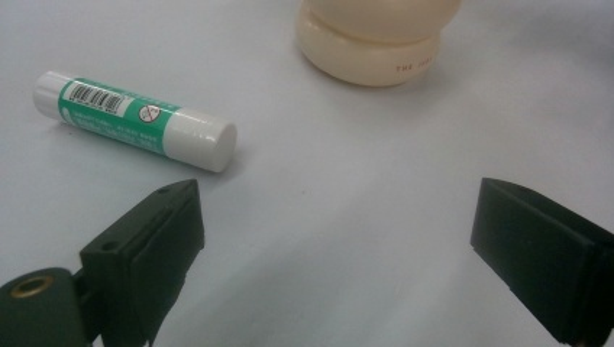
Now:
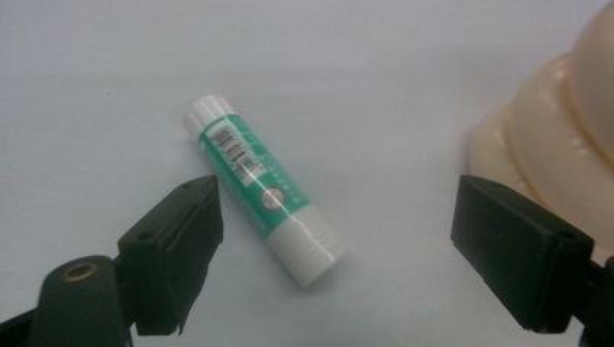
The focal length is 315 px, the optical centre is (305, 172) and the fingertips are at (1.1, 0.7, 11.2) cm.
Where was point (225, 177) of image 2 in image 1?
[99, 122]
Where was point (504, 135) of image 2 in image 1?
[315, 21]
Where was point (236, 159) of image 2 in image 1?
[102, 102]
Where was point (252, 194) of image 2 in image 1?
[131, 119]
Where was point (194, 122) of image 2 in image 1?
[46, 95]
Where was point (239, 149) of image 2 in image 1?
[101, 94]
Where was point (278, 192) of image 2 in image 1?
[152, 107]
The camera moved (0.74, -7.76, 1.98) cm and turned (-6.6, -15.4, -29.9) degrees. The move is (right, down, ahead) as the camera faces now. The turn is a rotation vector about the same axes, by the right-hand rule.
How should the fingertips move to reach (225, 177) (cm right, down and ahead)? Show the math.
Match in image 1: (99, 122)
Lens distortion: small
Corrected for the turn = (99, 122) rotated by (6.6, 15.4, 29.9) degrees = (250, 23)
Parallax in y = 23 - 177 = -154 px
Pixels from centre = 23 - 172 = -149 px
Depth = (focal length × move down - pixels from centre × move ahead) / parallax = (315 × (-7.76) - (-149) × 1.98) / (-154) = (-2444.4 - (-295.02)) / (-154) = -2149.38 / (-154) = 14.0 cm
Right of the camera = (x - centre x) × depth / focal length = (225 - 305) × 14.0 / 315 = -3.6 cm
Down from the camera = (y - centre y) × depth / focal length = (177 - 172) × 14.0 / 315 = 0.2 cm
Offset = (right, down, depth) - fingertips = (-3.6, 0.2, 14.0) - (1.1, 0.7, 11.2) = (-4.7, -0.5, 2.8) cm
If I closed now, would that point be between the fingertips? no
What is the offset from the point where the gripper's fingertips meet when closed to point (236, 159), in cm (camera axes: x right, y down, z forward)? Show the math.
Match in image 1: (102, 102)
Lens distortion: small
Corrected for the turn = (102, 102) rotated by (6.6, 15.4, 29.9) degrees = (261, 7)
Parallax in y = 7 - 159 = -152 px
Pixels from centre = 7 - 172 = -165 px
Depth = (focal length × move down - pixels from centre × move ahead) / parallax = (315 × (-7.76) - (-165) × 1.98) / (-152) = (-2444.4 - (-326.7)) / (-152) = -2117.7 / (-152) = 13.9 cm
Right of the camera = (x - centre x) × depth / focal length = (236 - 305) × 13.9 / 315 = -3.0 cm
Down from the camera = (y - centre y) × depth / focal length = (159 - 172) × 13.9 / 315 = -0.6 cm
Offset = (right, down, depth) - fingertips = (-3.0, -0.6, 13.9) - (1.1, 0.7, 11.2) = (-4.1, -1.3, 2.7) cm
If I closed now, would that point be between the fingertips? no
